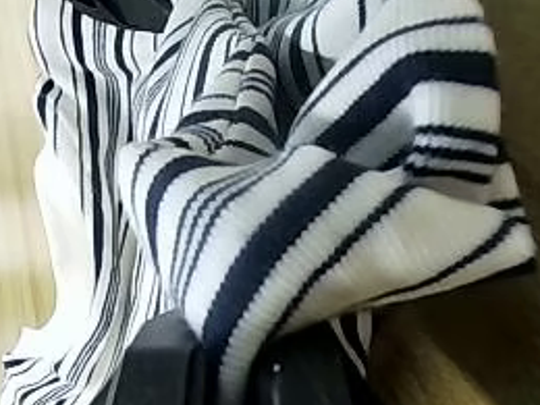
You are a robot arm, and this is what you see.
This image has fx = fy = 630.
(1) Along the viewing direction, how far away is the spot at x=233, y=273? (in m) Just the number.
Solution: 0.071
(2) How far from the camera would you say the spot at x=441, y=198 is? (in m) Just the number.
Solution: 0.079
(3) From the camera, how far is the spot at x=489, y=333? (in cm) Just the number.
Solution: 9.9
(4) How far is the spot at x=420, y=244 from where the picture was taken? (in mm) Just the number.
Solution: 78
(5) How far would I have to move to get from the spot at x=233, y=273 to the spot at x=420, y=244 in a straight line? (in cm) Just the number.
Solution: 2.4
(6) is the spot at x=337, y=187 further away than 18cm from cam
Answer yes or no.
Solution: no
